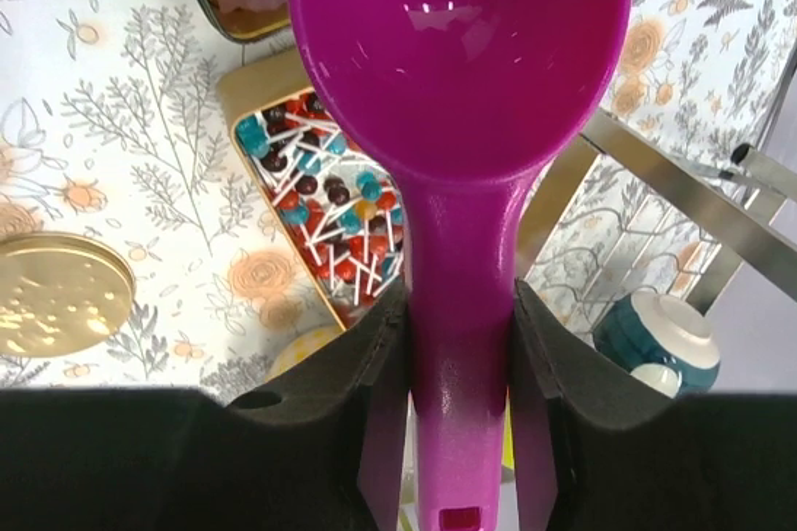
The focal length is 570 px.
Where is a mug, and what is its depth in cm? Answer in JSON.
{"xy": [656, 329], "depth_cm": 48.6}
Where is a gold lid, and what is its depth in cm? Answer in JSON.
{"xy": [66, 285], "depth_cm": 31.7}
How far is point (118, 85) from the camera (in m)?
0.281
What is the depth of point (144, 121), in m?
0.296
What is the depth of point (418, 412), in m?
0.126
